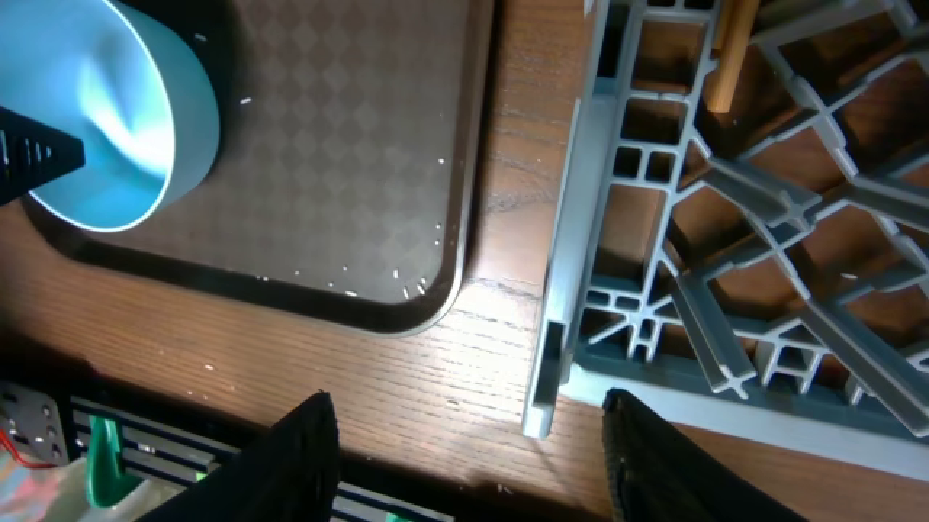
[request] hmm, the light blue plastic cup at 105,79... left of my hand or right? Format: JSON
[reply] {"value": "left"}
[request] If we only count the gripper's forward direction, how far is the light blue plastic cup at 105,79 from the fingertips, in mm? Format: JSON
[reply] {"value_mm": 211}
